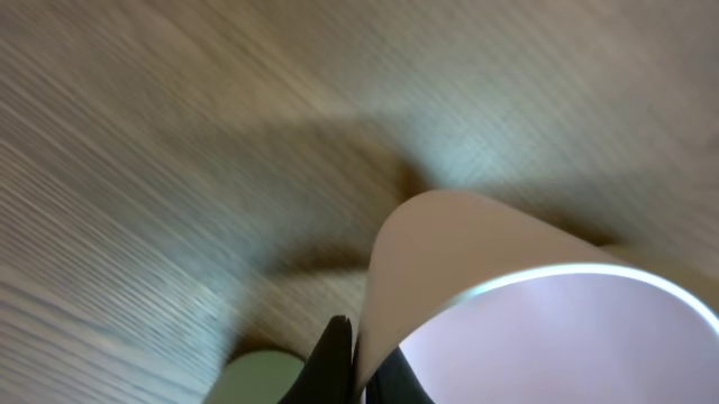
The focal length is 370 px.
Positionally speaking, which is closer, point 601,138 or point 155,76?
point 155,76

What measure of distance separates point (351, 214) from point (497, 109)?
0.084m

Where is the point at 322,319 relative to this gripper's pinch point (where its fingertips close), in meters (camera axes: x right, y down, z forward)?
(-0.019, 0.027, 0.095)

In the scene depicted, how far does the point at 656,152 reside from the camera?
0.595 feet

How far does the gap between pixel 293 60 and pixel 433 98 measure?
0.210ft

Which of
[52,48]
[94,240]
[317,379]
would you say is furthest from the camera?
[94,240]

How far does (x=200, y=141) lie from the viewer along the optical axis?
0.533 feet

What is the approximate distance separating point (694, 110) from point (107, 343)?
12.44 inches

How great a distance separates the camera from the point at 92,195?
0.165m

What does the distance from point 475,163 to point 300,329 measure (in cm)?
12.2

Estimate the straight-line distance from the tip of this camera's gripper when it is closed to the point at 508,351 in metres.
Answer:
0.050

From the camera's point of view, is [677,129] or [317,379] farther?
[677,129]

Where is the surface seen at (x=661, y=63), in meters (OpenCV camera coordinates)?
(0.141, -0.066, 0.170)

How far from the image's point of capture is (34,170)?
6.30 inches

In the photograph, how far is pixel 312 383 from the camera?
6.2 cm

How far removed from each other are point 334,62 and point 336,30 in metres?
0.013

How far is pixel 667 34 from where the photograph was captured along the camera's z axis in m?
0.167

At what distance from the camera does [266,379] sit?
0.168 metres

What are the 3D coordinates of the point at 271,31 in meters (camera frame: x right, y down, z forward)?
(-0.038, -0.072, 0.153)

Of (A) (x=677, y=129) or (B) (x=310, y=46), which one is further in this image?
(A) (x=677, y=129)

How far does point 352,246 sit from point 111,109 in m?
0.123

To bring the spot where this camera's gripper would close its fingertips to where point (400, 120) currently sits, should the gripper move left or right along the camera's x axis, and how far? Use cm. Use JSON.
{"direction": "right", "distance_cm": 1.9}

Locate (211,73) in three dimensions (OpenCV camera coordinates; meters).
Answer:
(-0.064, -0.056, 0.156)

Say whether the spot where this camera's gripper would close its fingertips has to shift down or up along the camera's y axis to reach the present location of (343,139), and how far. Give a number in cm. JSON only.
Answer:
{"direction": "up", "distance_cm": 6.3}

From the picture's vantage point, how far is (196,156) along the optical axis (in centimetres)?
16.4

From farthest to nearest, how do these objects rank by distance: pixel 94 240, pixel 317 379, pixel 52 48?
pixel 94 240
pixel 52 48
pixel 317 379

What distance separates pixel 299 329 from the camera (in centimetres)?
19.0
